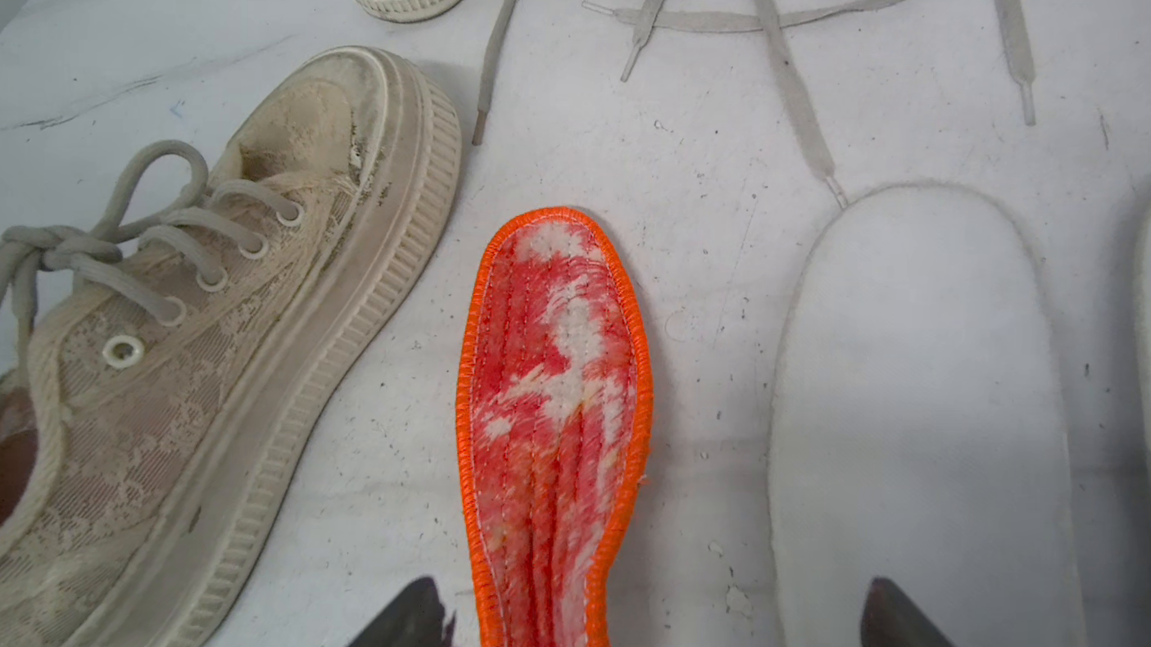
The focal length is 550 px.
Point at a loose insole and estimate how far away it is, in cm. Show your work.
Pixel: (559, 400)
Edges: (462, 499), (636, 496)
Size in the image = sqrt((636 - 462)**2 + (499 - 496)**2) = 174 px
True size ~ 5.9 cm
Distance from the camera = focal length * true size / size in the image = 550 * 5.9 / 174 = 18.6 cm
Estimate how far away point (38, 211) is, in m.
0.337
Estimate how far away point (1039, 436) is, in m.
0.156
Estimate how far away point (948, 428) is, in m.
0.163
